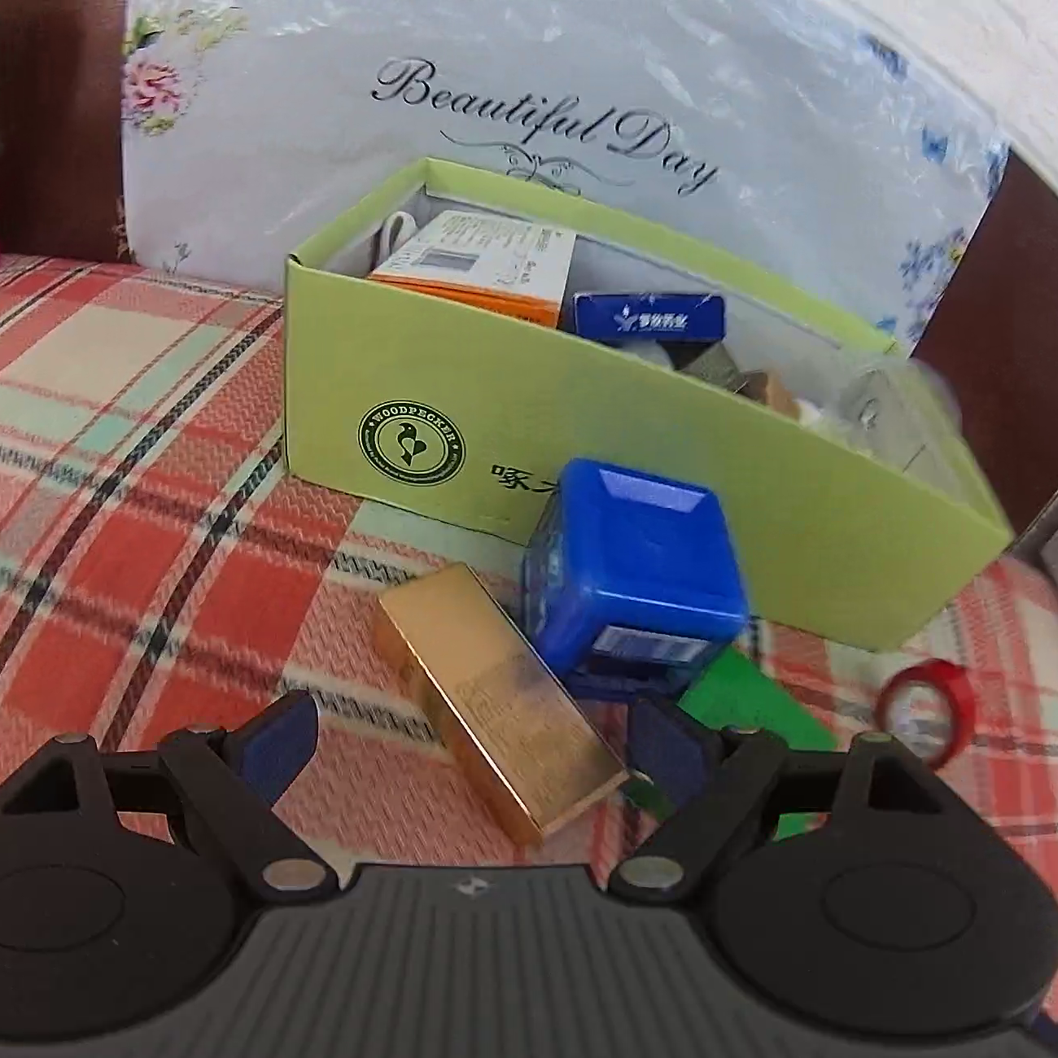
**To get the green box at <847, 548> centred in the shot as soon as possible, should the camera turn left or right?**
Right

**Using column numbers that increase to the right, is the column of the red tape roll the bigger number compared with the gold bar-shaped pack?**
Yes

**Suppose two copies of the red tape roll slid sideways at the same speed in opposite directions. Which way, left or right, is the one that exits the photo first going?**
Right

